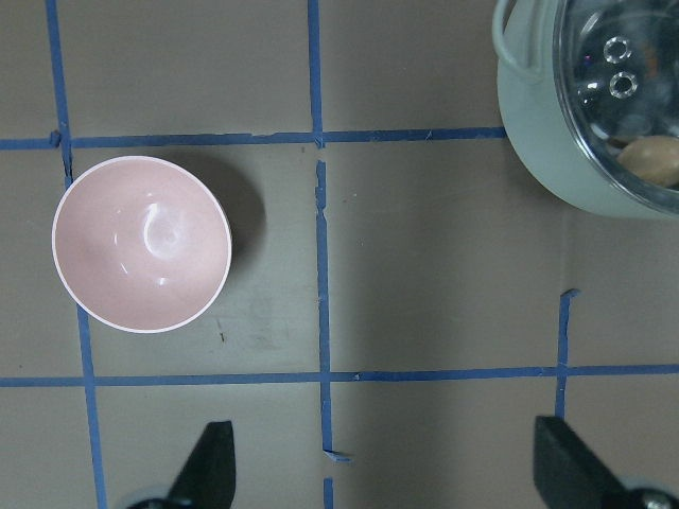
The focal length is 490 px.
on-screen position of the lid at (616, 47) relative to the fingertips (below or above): above
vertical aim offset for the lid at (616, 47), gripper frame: up 204 millimeters
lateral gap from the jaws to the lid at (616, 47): right 216 millimeters
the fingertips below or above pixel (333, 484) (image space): above
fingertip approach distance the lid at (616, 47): 268 millimeters
